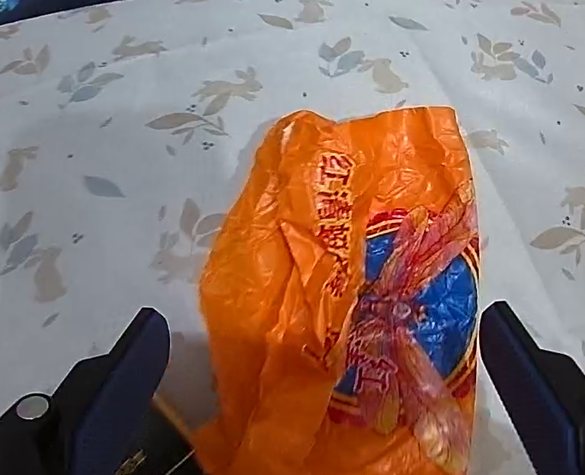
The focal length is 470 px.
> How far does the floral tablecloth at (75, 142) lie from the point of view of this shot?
The camera is 0.186 m from the floral tablecloth at (75, 142).
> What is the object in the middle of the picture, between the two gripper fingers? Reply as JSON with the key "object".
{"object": "crinkled orange plastic bag or wrapper"}
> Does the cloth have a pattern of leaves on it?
Yes, it does.
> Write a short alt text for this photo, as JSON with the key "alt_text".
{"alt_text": "A crumpled orange plastic wrapper with red lettering and a blue printed area lies on a pale patterned cloth, with dark gripper fingers on either side."}
